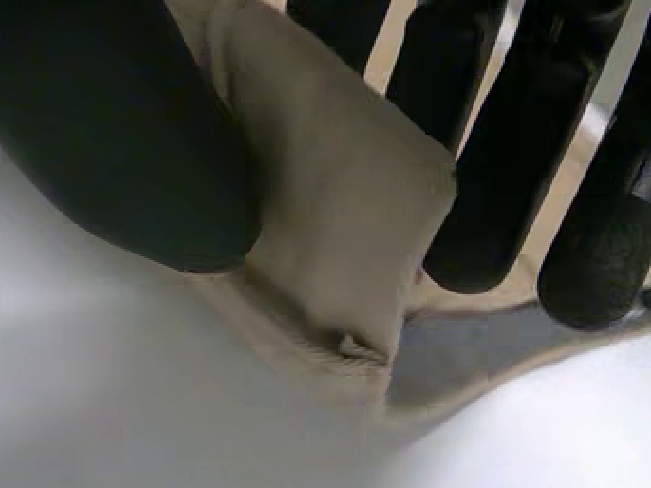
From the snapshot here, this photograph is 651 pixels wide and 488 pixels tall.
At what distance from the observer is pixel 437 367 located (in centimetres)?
24.9

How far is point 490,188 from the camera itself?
12.7 centimetres

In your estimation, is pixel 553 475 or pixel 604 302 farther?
pixel 553 475

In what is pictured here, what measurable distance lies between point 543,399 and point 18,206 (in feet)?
0.63

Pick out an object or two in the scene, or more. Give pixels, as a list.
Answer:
- shorts (331, 202)

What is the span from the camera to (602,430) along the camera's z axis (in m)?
0.28

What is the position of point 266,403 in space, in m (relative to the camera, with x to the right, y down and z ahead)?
(-0.016, 0.043, 0.199)

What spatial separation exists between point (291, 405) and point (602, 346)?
0.19 metres

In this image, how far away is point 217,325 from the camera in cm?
20.9

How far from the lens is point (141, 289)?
0.20 meters

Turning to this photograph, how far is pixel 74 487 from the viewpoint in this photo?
0.15 meters

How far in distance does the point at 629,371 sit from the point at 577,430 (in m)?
0.07

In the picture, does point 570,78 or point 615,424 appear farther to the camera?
point 615,424

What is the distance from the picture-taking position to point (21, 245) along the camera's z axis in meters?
0.19

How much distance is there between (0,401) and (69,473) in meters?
0.02

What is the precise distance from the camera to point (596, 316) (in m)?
0.11

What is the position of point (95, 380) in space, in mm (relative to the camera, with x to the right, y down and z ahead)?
(-54, 32, 175)
